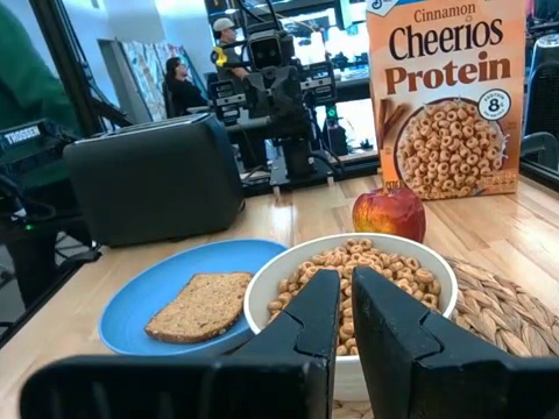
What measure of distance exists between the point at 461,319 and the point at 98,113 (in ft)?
2.206

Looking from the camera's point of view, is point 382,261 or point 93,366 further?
point 382,261

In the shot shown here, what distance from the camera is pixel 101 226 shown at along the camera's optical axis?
62.2 cm

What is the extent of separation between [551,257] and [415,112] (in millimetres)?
270

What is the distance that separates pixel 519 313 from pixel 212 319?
27.4 centimetres

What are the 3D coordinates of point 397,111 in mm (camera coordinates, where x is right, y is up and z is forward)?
(176, 146, 549)

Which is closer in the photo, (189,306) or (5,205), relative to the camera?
(189,306)

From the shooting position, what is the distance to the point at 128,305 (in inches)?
15.65

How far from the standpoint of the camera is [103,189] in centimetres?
59.6

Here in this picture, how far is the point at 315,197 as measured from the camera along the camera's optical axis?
2.272 ft

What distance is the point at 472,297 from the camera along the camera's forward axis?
1.108 ft

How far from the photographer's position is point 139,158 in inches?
22.48

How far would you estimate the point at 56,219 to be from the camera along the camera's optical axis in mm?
816

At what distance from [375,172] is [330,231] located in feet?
0.856

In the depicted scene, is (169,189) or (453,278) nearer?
(453,278)

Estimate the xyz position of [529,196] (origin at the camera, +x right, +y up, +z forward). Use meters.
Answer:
(0.368, 0.020, 0.524)

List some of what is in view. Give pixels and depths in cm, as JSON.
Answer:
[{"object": "table", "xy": [292, 221], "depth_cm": 60.9}]

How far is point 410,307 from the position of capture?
0.075 m
